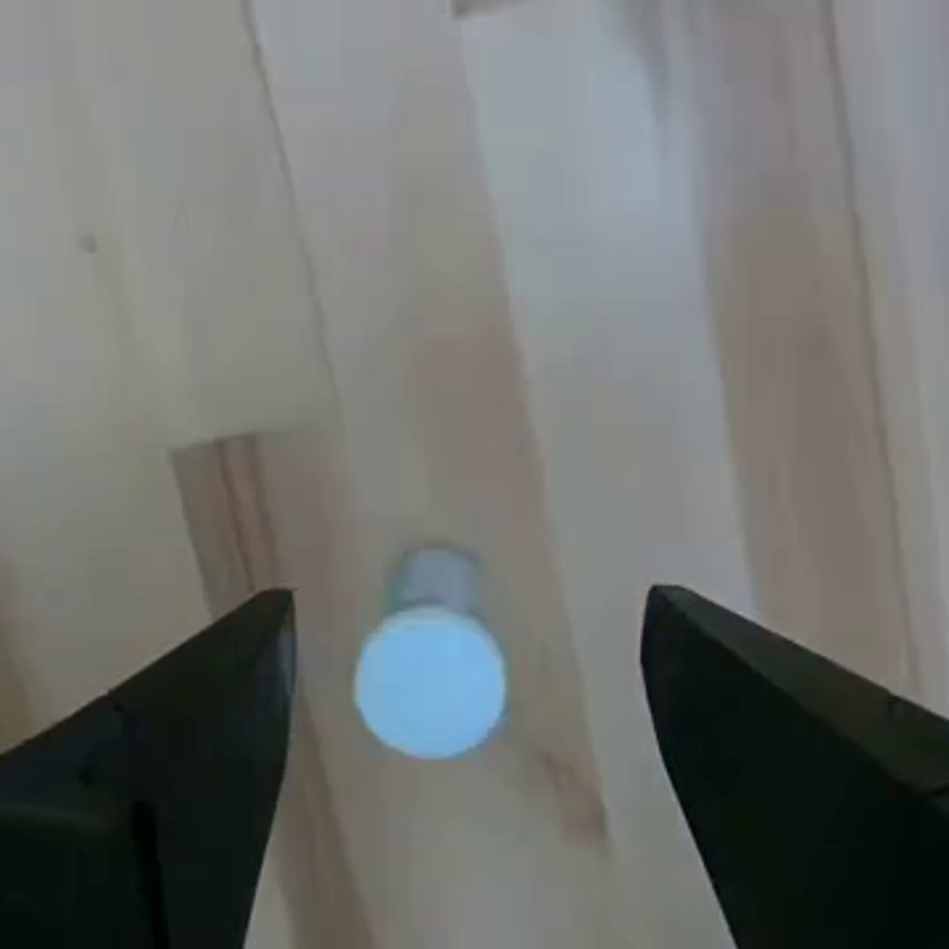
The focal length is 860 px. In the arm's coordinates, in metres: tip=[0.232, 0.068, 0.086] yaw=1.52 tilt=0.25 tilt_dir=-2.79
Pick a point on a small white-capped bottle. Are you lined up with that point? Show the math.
Small white-capped bottle: pixel (433, 684)
Where the gripper would land: (480, 501)
Gap right in the image ≈ -0.008 m
Gap up in the image ≈ -0.024 m
Image right, in the arm's axes = (cos(yaw), sin(yaw)) = (cos(1.52), sin(1.52)) = (0.051, 0.999)
Image up, in the arm's axes = (-sin(yaw), cos(yaw)) = (-0.999, 0.051)
Move = gap right × image right + gap up × image up = -0.008 × (0.051, 0.999) + (-0.024) × (-0.999, 0.051) = (0.024, -0.009) m
Target = tip + move = (0.232, 0.068) + (0.024, -0.009) = (0.256, 0.059) m
Length of the move = √(0.024² + (-0.009)²) = 0.026 m
Lined up (within 0.02 m)? 0.026 ≥ 0.02, so no
